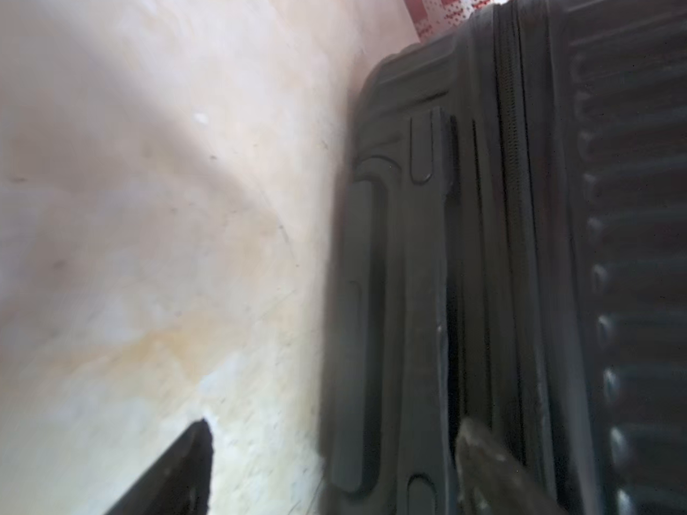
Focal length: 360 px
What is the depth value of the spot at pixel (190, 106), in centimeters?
15 cm.
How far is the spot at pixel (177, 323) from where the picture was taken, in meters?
0.14 m.
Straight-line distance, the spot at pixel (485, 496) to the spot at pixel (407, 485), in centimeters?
10 cm.
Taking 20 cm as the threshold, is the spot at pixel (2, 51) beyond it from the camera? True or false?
False.
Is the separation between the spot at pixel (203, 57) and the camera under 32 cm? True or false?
True.
